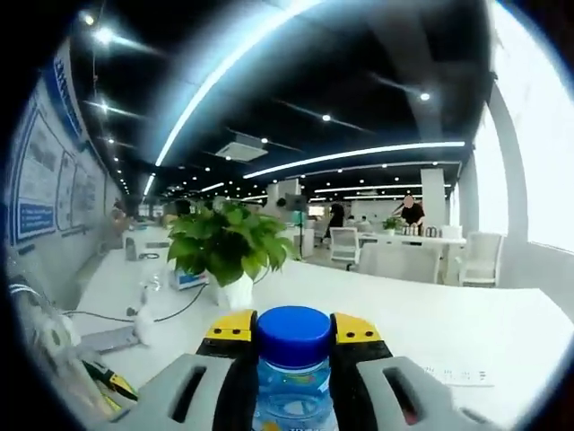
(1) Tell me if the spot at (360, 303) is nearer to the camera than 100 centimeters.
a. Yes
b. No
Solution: a
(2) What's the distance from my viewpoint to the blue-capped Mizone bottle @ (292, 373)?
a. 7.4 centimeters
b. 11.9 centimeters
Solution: a
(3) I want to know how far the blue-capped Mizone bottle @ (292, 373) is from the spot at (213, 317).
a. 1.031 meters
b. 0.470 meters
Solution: b
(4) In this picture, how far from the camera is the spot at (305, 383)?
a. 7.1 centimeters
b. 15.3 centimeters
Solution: a
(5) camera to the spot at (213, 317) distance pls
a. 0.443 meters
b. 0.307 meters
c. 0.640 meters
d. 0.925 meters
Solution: a
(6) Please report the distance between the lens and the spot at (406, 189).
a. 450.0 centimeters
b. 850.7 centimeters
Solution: a
